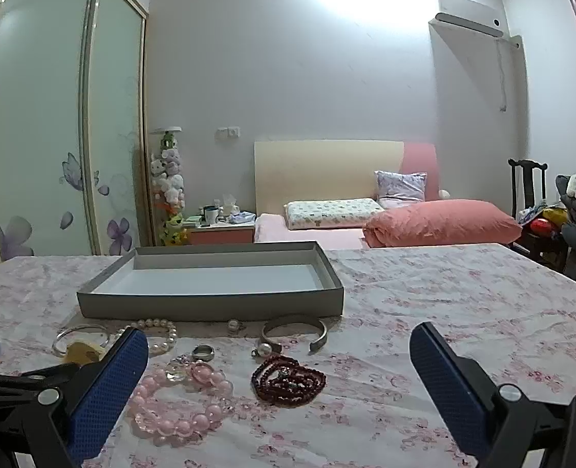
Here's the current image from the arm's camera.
I need to know if pixel (x=82, y=127) is closer than 2.1 feet to the camera.
no
Give an estimate of the distance between pixel (x=378, y=186) and pixel (x=327, y=386). Use a full sentence.
The 3D distance between pixel (x=378, y=186) and pixel (x=327, y=386) comes to 7.4 feet.
How far is pixel (x=345, y=450) from me, looking through this camera? Use a full sentence.
Pixel (x=345, y=450) appears at a camera distance of 0.5 feet.
Check: pixel (x=292, y=180) nearer than 16 feet to camera?
yes
Report the depth value at pixel (x=327, y=386). Use a full sentence.
The range from the camera to pixel (x=327, y=386) is 0.8 feet.
I wonder if pixel (x=378, y=186) is further away from the camera than pixel (x=36, y=109).
yes
